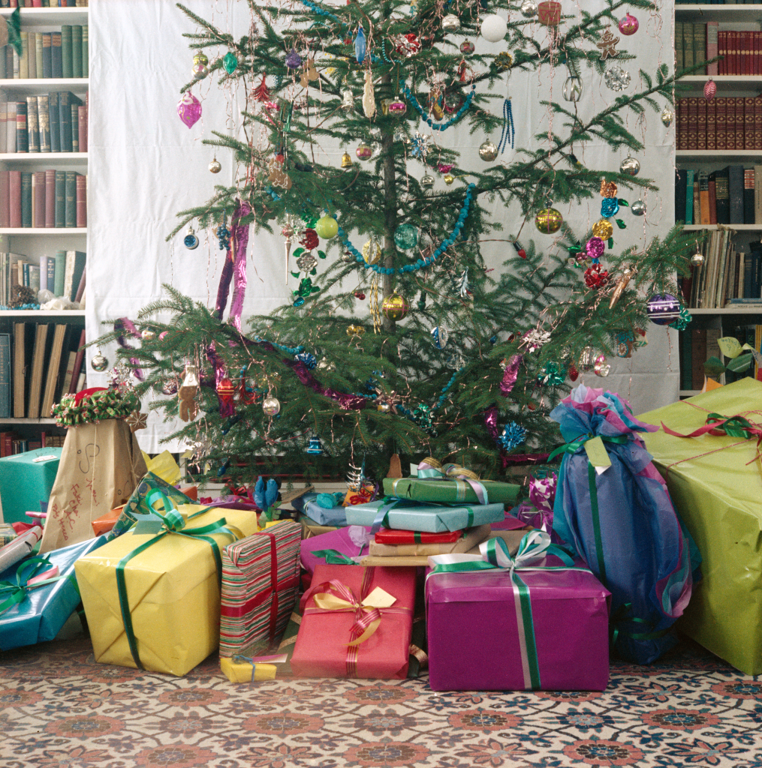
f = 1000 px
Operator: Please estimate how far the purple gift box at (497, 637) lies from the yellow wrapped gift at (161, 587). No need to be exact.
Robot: 0.7 m
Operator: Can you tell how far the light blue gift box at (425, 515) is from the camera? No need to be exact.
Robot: 2.3 m
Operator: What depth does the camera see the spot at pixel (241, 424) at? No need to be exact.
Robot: 2.9 m
